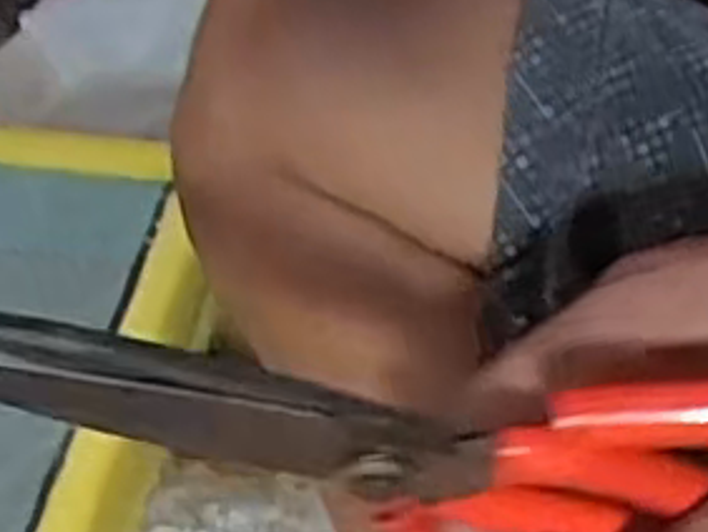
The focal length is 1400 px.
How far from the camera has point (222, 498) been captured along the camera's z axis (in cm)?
54.0

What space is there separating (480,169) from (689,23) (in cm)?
8.1

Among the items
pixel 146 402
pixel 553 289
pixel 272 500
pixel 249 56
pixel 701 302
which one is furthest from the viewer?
pixel 272 500

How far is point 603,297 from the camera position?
25.8 cm

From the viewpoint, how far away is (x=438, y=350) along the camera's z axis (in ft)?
1.30

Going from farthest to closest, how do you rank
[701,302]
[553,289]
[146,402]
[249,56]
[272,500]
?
[272,500], [249,56], [553,289], [701,302], [146,402]

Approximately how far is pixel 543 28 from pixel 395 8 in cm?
4.5

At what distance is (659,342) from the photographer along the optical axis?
25.0cm

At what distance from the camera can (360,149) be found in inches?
16.42

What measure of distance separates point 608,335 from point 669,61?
0.581 feet

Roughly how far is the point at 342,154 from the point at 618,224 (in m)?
0.09

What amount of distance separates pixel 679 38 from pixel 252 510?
0.24 meters

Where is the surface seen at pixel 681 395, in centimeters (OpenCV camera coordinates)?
(5.0, 2.0, 21.1)

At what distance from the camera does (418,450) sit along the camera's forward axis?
0.22 m

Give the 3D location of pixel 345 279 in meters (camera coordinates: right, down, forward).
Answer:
(-0.003, 0.004, 0.411)

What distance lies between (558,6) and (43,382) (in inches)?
9.76

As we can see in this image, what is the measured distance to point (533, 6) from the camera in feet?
1.34

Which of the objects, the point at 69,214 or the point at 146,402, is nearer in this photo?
the point at 146,402

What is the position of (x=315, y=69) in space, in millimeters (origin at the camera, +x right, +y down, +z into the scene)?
(-11, -59, 419)

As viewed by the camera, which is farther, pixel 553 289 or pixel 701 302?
pixel 553 289

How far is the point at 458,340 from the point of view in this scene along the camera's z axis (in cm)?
39.5

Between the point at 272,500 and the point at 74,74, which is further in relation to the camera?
the point at 74,74

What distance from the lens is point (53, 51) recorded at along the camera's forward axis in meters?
1.61
